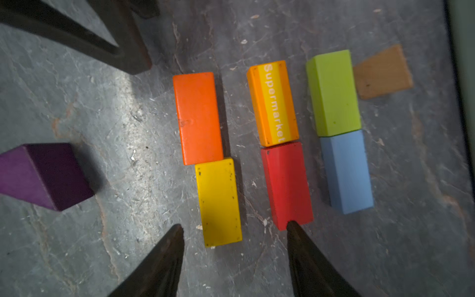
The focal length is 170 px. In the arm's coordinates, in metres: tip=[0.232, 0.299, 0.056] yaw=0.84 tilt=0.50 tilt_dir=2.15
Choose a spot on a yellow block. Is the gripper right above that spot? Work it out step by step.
Yellow block: pixel (218, 203)
Where the gripper would land: (229, 218)
Offset right in the picture ≈ -0.008 m
Offset up in the picture ≈ 0.010 m
Picture right, in the arm's axes = (cos(yaw), sin(yaw)) = (cos(0.84), sin(0.84)) = (0.667, 0.745)
Picture up, in the arm's axes = (-sin(yaw), cos(yaw)) = (-0.745, 0.667)
Move = offset right × picture right + offset up × picture up = -0.008 × (0.667, 0.745) + 0.010 × (-0.745, 0.667) = (-0.013, 0.001) m
Target = tip + move = (0.232, 0.299) + (-0.013, 0.001) = (0.219, 0.300) m
Length of the move = √((-0.013)² + 0.001²) = 0.013 m
Lined up (within 0.02 m)? 0.013 < 0.02, so yes
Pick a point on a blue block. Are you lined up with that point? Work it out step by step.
Blue block: pixel (346, 172)
Where the gripper would land: (229, 218)
Offset right in the picture ≈ 0.096 m
Offset up in the picture ≈ 0.031 m
Picture right, in the arm's axes = (cos(yaw), sin(yaw)) = (cos(0.84), sin(0.84)) = (0.667, 0.745)
Picture up, in the arm's axes = (-sin(yaw), cos(yaw)) = (-0.745, 0.667)
Move = offset right × picture right + offset up × picture up = 0.096 × (0.667, 0.745) + 0.031 × (-0.745, 0.667) = (0.041, 0.092) m
Target = tip + move = (0.232, 0.299) + (0.041, 0.092) = (0.273, 0.391) m
Length of the move = √(0.041² + 0.092²) = 0.101 m
Lined up (within 0.02 m)? 0.101 ≥ 0.02, so no
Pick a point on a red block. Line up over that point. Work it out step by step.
Red block: pixel (286, 185)
Where the gripper would land: (229, 218)
Offset right in the picture ≈ 0.044 m
Offset up in the picture ≈ 0.022 m
Picture right, in the arm's axes = (cos(yaw), sin(yaw)) = (cos(0.84), sin(0.84)) = (0.667, 0.745)
Picture up, in the arm's axes = (-sin(yaw), cos(yaw)) = (-0.745, 0.667)
Move = offset right × picture right + offset up × picture up = 0.044 × (0.667, 0.745) + 0.022 × (-0.745, 0.667) = (0.013, 0.047) m
Target = tip + move = (0.232, 0.299) + (0.013, 0.047) = (0.245, 0.346) m
Length of the move = √(0.013² + 0.047²) = 0.049 m
Already lined up (within 0.02 m)? 0.049 ≥ 0.02, so no
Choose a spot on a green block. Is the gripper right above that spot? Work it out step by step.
Green block: pixel (333, 93)
Where the gripper would land: (229, 218)
Offset right in the picture ≈ 0.081 m
Offset up in the picture ≈ 0.089 m
Picture right, in the arm's axes = (cos(yaw), sin(yaw)) = (cos(0.84), sin(0.84)) = (0.667, 0.745)
Picture up, in the arm's axes = (-sin(yaw), cos(yaw)) = (-0.745, 0.667)
Move = offset right × picture right + offset up × picture up = 0.081 × (0.667, 0.745) + 0.089 × (-0.745, 0.667) = (-0.012, 0.120) m
Target = tip + move = (0.232, 0.299) + (-0.012, 0.120) = (0.220, 0.419) m
Length of the move = √((-0.012)² + 0.120²) = 0.121 m
Lined up (within 0.02 m)? 0.121 ≥ 0.02, so no
